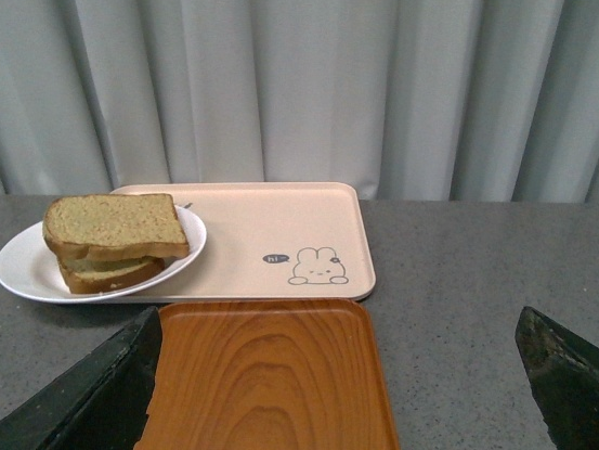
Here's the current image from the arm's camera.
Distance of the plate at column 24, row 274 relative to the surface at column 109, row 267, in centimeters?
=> 10.0 cm
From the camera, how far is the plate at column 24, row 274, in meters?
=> 0.465 m
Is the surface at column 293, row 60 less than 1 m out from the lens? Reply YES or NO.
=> YES
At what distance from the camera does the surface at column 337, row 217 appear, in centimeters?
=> 60.3 cm
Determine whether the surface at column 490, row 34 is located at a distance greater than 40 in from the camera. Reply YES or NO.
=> NO
